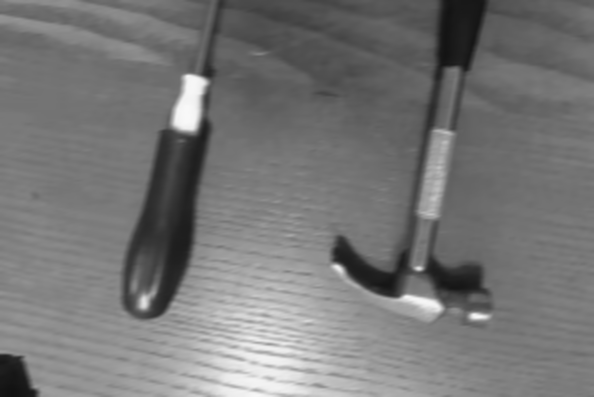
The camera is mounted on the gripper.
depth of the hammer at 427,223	9.0 inches
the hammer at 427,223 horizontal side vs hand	right
